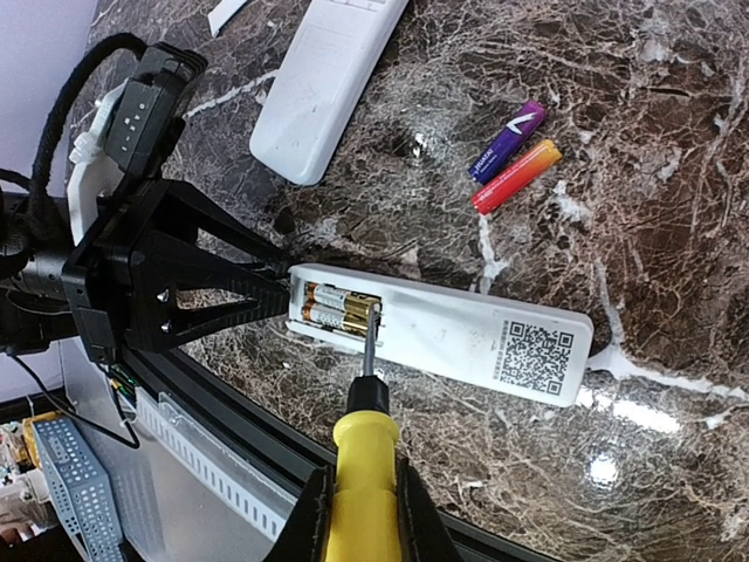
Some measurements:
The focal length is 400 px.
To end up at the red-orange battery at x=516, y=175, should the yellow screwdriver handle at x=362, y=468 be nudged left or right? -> Right.
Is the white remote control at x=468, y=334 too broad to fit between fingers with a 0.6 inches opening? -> Yes.
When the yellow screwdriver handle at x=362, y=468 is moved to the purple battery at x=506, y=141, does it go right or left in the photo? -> Right.
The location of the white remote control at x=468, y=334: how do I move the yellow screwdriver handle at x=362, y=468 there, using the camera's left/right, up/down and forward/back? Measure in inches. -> 1.7 inches right / 1.0 inches up / 2.6 inches forward.
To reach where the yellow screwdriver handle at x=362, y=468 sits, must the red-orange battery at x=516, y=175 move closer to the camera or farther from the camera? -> Closer.
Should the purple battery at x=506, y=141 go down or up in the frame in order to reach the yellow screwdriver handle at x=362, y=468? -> Down.
